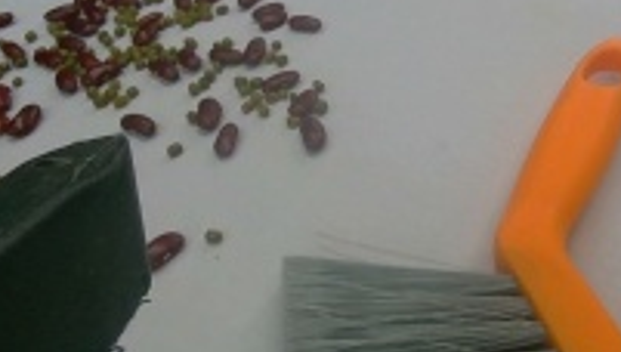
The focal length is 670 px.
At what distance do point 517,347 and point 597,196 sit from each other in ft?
0.233

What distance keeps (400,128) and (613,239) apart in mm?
84

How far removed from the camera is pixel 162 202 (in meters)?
0.231

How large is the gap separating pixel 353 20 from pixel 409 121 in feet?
0.247

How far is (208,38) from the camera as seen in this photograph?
0.302m

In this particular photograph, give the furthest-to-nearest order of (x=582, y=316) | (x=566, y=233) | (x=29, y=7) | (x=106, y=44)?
(x=29, y=7) > (x=106, y=44) > (x=566, y=233) > (x=582, y=316)

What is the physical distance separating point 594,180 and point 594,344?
0.207ft

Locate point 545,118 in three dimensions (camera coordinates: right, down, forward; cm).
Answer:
(7.9, -1.9, 21.6)

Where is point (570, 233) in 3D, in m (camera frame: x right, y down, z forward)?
(0.074, 0.016, 0.182)

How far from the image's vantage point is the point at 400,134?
23.7 centimetres

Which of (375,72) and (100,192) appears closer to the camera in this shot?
(100,192)

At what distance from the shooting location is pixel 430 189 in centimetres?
21.5

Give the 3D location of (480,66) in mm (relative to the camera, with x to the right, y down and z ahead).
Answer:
(68, -44, 259)

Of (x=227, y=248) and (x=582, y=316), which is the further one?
(x=227, y=248)

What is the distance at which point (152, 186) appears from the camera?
237 millimetres

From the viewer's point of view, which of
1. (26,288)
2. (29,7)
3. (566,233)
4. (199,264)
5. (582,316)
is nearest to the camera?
(26,288)

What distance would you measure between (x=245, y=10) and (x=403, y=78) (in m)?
0.093

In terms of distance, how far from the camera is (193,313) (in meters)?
0.196

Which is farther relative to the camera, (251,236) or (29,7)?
(29,7)

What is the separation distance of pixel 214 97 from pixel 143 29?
6.5cm

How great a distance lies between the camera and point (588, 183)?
191mm

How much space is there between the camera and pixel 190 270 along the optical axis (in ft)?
0.683

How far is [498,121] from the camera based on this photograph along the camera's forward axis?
9.18 inches
